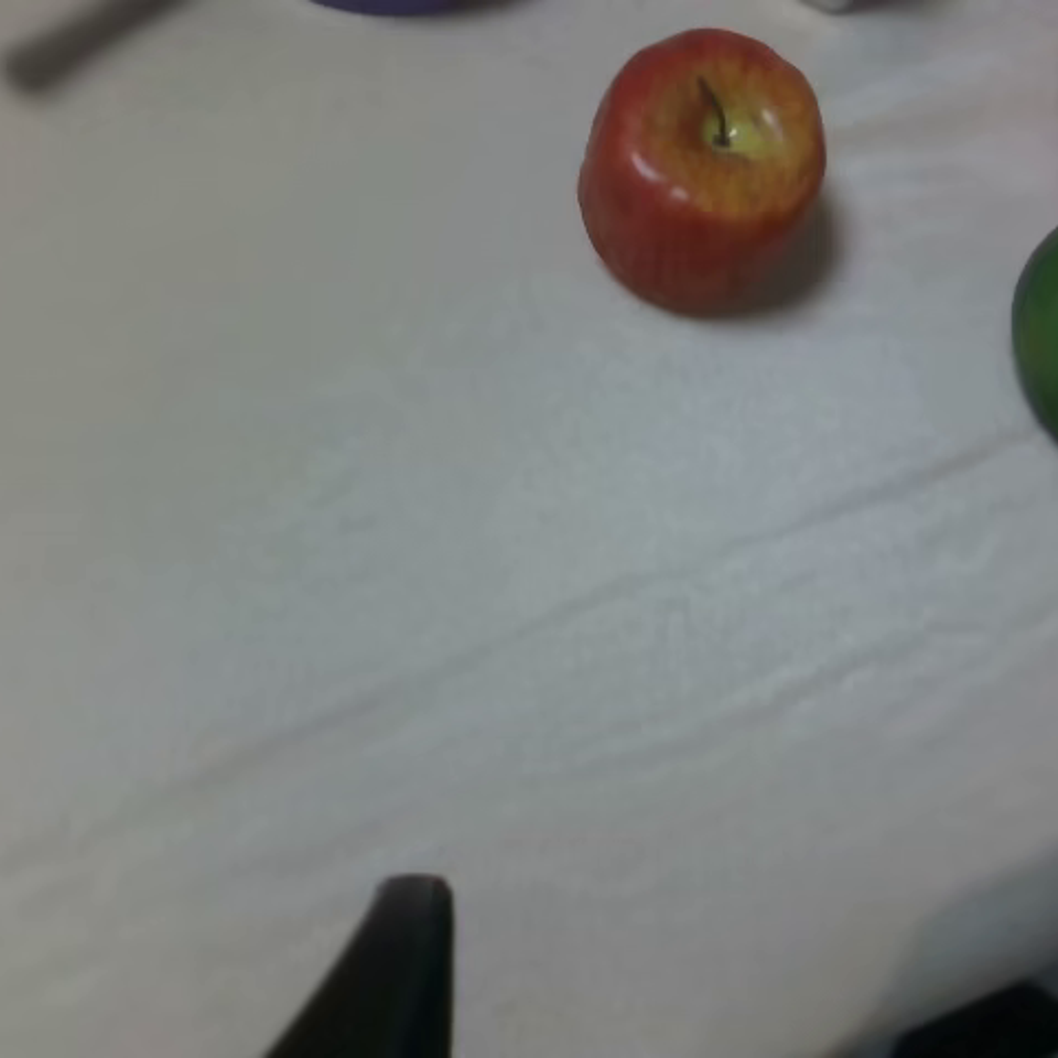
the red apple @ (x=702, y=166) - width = 6.9 cm.
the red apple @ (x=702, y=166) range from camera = 38.4 cm.
